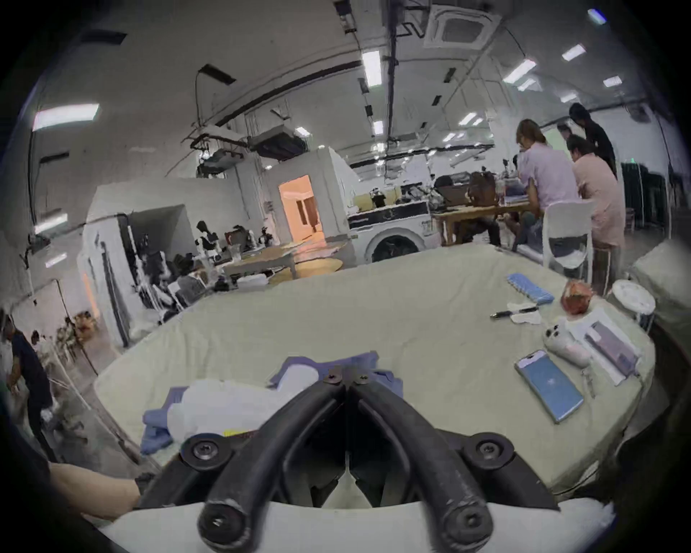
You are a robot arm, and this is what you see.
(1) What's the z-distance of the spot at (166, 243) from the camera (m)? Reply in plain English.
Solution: Looking through the camera, the spot at (166, 243) is about 4.153 meters away.
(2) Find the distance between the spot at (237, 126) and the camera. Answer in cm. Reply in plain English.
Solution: Measured from the camera, the spot at (237, 126) is 452.8 centimeters away.
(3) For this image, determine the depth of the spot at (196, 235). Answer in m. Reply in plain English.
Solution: In this image, the depth of the spot at (196, 235) is roughly 4.179 meters.
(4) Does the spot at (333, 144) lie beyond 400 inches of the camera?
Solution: No
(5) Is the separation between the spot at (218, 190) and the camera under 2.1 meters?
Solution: No
